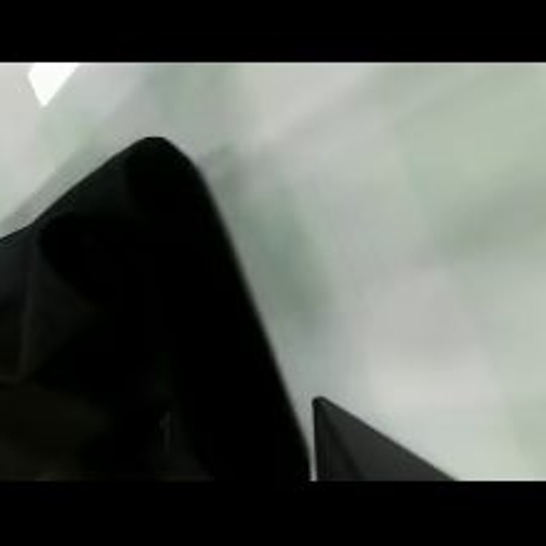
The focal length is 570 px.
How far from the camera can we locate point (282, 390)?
0.224 metres

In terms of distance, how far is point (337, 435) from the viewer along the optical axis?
6.49 inches

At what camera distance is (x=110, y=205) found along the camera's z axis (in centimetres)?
22.1

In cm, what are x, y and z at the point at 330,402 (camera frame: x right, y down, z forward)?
(1.9, 4.3, 19.0)

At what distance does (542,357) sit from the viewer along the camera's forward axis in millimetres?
166

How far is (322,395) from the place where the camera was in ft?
0.721

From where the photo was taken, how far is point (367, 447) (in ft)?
0.497

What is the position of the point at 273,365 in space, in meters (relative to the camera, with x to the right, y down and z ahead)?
(0.000, 0.036, 0.224)

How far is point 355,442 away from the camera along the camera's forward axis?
156 mm

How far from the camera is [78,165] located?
0.880 ft

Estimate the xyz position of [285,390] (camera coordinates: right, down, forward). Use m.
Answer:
(0.005, 0.046, 0.225)

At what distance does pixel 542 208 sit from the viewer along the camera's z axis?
0.506 ft

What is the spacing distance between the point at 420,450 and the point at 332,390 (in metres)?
0.037
